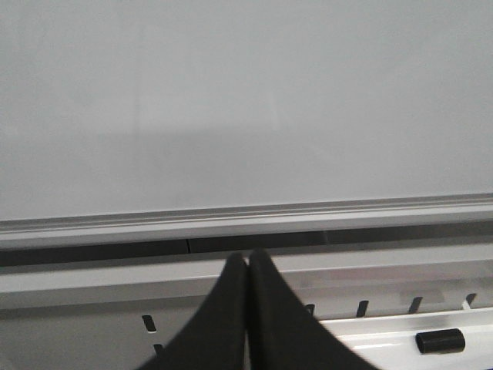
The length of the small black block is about three centimetres.
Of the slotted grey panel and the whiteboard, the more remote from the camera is the slotted grey panel.
